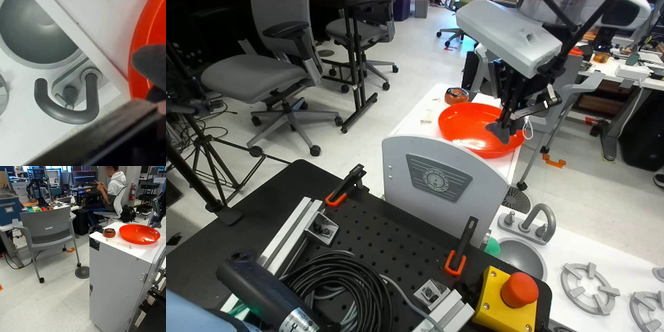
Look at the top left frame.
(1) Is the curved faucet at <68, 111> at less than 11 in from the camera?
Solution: No
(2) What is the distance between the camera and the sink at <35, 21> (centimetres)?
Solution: 65.6 cm
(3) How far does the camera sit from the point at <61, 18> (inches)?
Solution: 9.0 in
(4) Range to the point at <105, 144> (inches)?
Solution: 4.2 in
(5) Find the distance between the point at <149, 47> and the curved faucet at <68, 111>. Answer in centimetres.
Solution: 34.8 cm
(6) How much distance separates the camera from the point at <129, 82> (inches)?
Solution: 8.9 in
